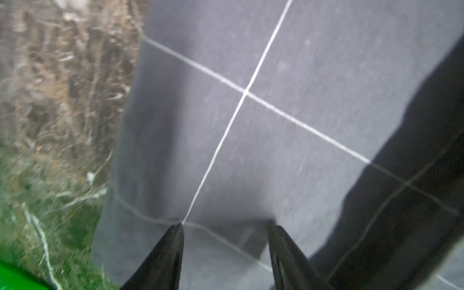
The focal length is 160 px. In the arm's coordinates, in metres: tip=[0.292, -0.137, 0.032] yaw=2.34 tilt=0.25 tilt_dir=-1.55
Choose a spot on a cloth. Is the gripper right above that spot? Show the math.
Cloth: pixel (276, 126)
Where the gripper would land: (232, 219)
Error right in the picture ≈ 0.022 m
Error up in the picture ≈ 0.059 m
Picture right, in the arm's axes = (cos(yaw), sin(yaw)) = (cos(2.34), sin(2.34)) = (-0.696, 0.718)
Picture up, in the arm's axes = (-sin(yaw), cos(yaw)) = (-0.718, -0.696)
Move = error right × picture right + error up × picture up = 0.022 × (-0.696, 0.718) + 0.059 × (-0.718, -0.696) = (-0.058, -0.025) m
Goal = tip + move = (0.292, -0.137) + (-0.058, -0.025) = (0.234, -0.162) m
Length of the move = √((-0.058)² + (-0.025)²) = 0.063 m
Lined up (within 0.02 m)? 0.063 ≥ 0.02, so no
